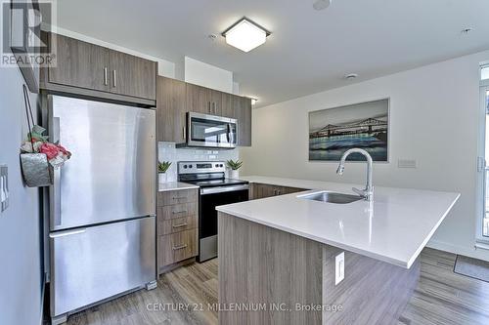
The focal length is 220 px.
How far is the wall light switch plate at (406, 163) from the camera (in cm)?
319.9
